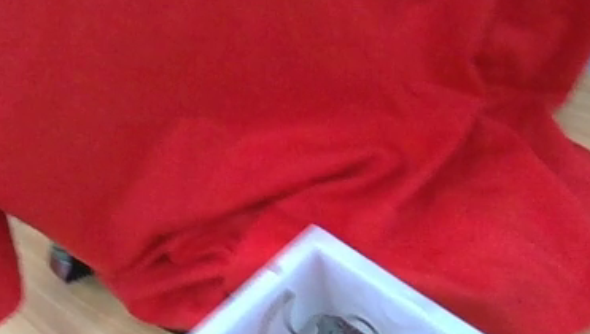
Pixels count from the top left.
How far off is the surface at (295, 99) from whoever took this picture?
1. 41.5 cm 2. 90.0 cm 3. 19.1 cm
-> 1. 41.5 cm
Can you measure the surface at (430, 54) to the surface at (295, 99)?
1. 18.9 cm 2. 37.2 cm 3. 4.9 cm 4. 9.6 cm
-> 4. 9.6 cm
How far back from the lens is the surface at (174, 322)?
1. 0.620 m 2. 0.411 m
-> 2. 0.411 m
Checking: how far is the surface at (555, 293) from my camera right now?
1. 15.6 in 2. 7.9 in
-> 1. 15.6 in
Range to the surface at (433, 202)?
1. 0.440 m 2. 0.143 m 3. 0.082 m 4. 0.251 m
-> 1. 0.440 m
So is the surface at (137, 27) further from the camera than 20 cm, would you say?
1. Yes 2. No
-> 1. Yes
